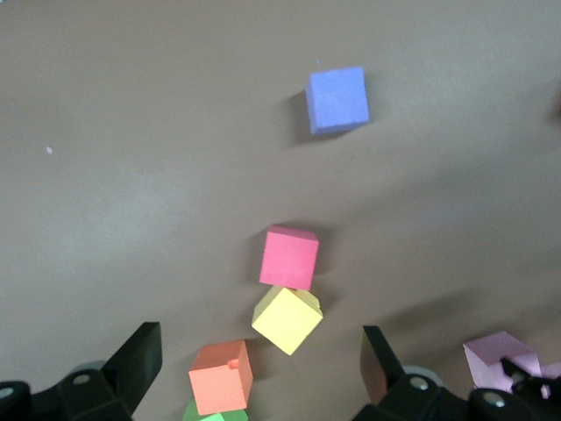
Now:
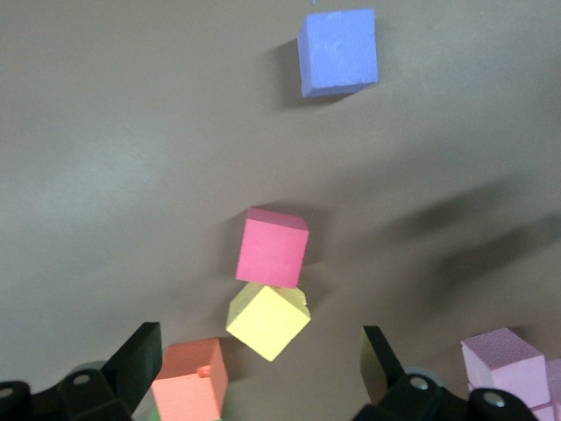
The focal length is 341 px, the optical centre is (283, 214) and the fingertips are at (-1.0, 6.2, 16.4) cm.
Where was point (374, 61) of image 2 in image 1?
[365, 105]
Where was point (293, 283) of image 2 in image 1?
[307, 285]
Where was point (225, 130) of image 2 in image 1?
[249, 162]
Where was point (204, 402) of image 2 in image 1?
[234, 391]
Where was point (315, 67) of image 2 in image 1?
[318, 111]
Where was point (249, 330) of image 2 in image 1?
[270, 327]
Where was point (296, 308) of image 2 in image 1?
[310, 307]
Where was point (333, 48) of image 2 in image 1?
[332, 97]
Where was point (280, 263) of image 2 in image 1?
[295, 268]
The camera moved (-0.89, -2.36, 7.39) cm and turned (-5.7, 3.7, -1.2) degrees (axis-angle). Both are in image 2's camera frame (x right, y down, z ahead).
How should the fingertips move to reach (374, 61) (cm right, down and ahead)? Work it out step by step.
In image 1: (365, 105)
Lens distortion: small
Without the rotation = (365, 105) rotated by (5.7, -3.7, 1.2) degrees = (347, 70)
Parallax in x = 347 − 374 = -27 px
Pixels from centre = 347 − 283 = 64 px
Depth = (focal length × move right − pixels from centre × move ahead) / parallax = (341 × (-0.89) − 64 × 7.39) / (-27) = (-303.49 − 472.96) / (-27) = -776.45 / (-27) = 28.8 cm
Right of the camera = (x − centre x) × depth / focal length = (374 − 283) × 28.8 / 341 = 7.7 cm
Down from the camera = (y − centre y) × depth / focal length = (61 − 214) × 28.8 / 341 = -12.9 cm
Offset = (right, down, depth) − fingertips = (7.7, -12.9, 28.8) − (-1.0, 6.2, 16.4) = (8.7, -19.1, 12.4) cm
Would closing now pinch that exact spot? no
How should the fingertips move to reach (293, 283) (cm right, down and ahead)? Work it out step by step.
In image 1: (307, 285)
Lens distortion: small
Without the rotation = (307, 285) rotated by (5.7, -3.7, 1.2) degrees = (284, 250)
Parallax in y = 250 − 283 = -33 px
Pixels from centre = 250 − 214 = 36 px
Depth = (focal length × move down − pixels from centre × move ahead) / parallax = (341 × (-2.36) − 36 × 7.39) / (-33) = (-804.76 − 266.04) / (-33) = -1070.8 / (-33) = 32.4 cm
Right of the camera = (x − centre x) × depth / focal length = (293 − 283) × 32.4 / 341 = 1.0 cm
Down from the camera = (y − centre y) × depth / focal length = (283 − 214) × 32.4 / 341 = 6.6 cm
Offset = (right, down, depth) − fingertips = (1.0, 6.6, 32.4) − (-1.0, 6.2, 16.4) = (2.0, 0.4, 16.0) cm
Would closing now pinch that exact spot? no
